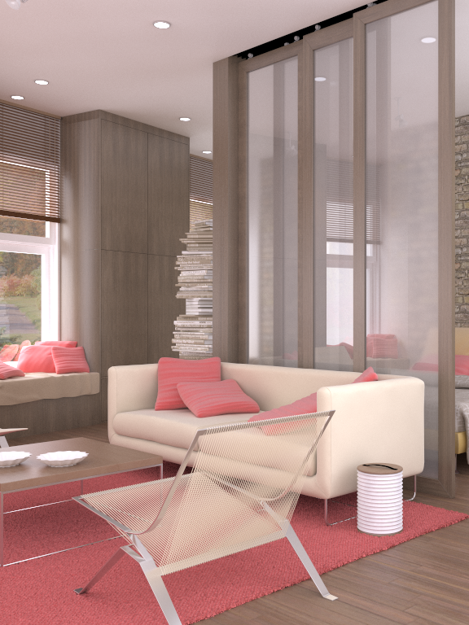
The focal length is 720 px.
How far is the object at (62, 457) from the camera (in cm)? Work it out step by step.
Opposite edges: (37, 457), (86, 456)
Physical size ≈ 24.6 cm
Size in the image = √((86 − 37)² + (457 − 456)²) = 49 px
Distance = focal length × physical size ÷ size in the image = 720 × 24.6 ÷ 49 = 361.5 cm
